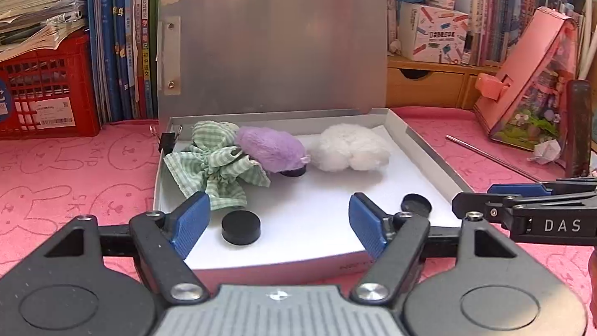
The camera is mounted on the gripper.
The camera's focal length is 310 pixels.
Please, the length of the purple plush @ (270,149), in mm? about 73 mm
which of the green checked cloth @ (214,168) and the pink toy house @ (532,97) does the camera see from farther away the pink toy house
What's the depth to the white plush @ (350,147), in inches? about 12.9 in
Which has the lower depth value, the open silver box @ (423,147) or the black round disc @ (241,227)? the black round disc
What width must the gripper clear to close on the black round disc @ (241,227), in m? about 0.033 m
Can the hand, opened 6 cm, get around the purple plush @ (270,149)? yes
